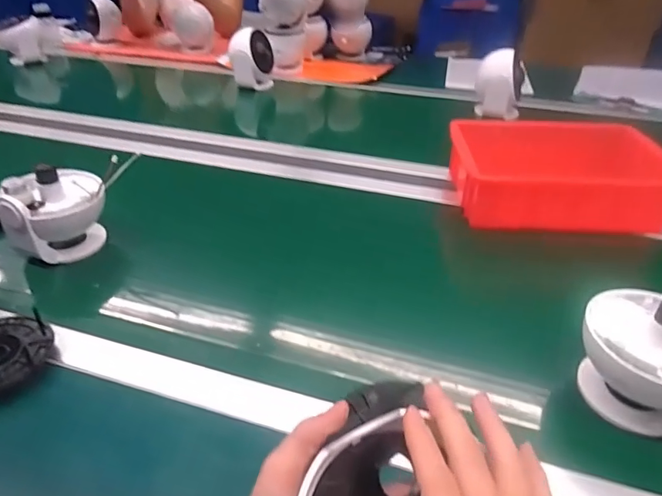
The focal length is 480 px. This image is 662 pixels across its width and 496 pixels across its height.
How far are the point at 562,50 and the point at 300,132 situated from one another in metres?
1.438

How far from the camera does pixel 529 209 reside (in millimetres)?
660

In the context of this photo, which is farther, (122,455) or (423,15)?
(423,15)

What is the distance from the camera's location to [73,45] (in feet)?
4.714

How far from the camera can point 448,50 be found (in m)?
2.428

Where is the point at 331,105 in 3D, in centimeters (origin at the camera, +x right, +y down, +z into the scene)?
(0.3, -44.5, 149.1)

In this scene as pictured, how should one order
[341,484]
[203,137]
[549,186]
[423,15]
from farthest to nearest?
1. [423,15]
2. [203,137]
3. [549,186]
4. [341,484]

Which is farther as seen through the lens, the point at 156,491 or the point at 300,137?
the point at 300,137

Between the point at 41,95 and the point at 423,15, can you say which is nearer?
the point at 41,95

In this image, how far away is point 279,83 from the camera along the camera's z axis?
4.042 ft

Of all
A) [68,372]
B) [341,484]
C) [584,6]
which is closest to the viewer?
[341,484]

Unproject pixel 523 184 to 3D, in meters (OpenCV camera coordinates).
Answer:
(0.261, -0.086, 0.649)

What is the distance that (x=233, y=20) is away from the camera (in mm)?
1589

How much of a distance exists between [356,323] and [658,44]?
2.330 m

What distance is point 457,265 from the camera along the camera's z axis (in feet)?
2.552

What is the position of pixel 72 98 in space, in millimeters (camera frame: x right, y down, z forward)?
(-766, -443, 1421)

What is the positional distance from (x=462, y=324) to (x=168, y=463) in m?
0.530

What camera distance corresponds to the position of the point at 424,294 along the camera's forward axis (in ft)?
2.592

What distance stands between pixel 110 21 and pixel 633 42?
6.654 feet

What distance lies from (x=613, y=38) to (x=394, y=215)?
73.59 inches

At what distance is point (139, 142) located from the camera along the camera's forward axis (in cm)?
109.8

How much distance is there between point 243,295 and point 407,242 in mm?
278

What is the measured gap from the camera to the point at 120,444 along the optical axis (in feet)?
1.321
